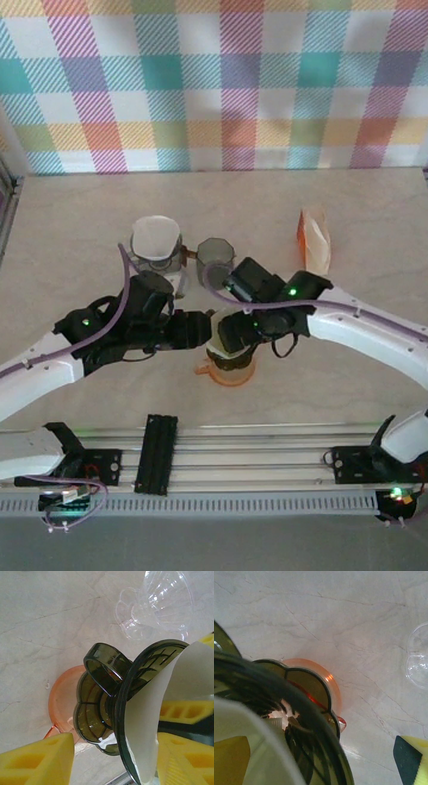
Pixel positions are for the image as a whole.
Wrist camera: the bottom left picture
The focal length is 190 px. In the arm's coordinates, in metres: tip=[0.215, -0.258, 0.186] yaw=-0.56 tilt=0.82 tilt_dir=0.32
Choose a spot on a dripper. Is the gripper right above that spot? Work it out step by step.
Dripper: at (92, 700)
Going straight down, the gripper lands at: (37, 717)
Gap right in the image ≈ 0.029 m
Gap up in the image ≈ 0.020 m
Image right, in the arm's axes = (cos(yaw), sin(yaw)) = (cos(-0.56), sin(-0.56)) = (0.847, -0.531)
Image up, in the arm's axes = (-sin(yaw), cos(yaw)) = (0.531, 0.847)
Move = gap right × image right + gap up × image up = 0.029 × (0.847, -0.531) + 0.020 × (0.531, 0.847) = (0.035, 0.002) m
Goal = tip + move = (0.215, -0.258) + (0.035, 0.002) = (0.250, -0.256) m
Length of the move = √(0.035² + 0.002²) = 0.035 m
Lined up (within 0.02 m)? 0.035 ≥ 0.02, so no
